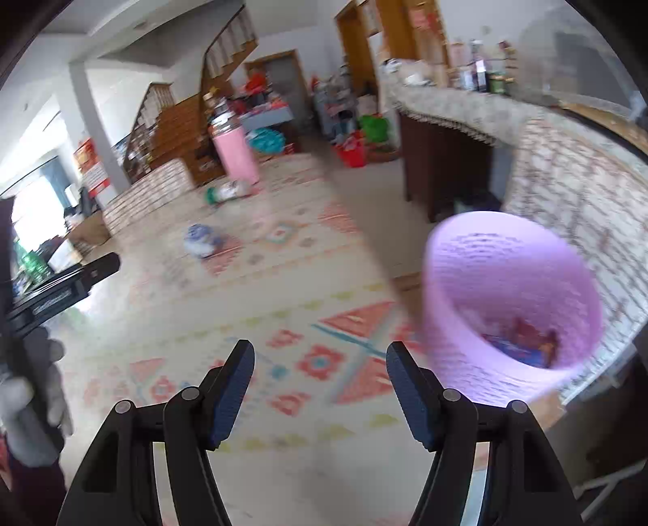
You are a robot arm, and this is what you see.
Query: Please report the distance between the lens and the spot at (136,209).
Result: 28.4 inches
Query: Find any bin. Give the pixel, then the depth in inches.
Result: (510,299), 11.2 inches
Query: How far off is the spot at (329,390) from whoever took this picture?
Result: 6.8 inches
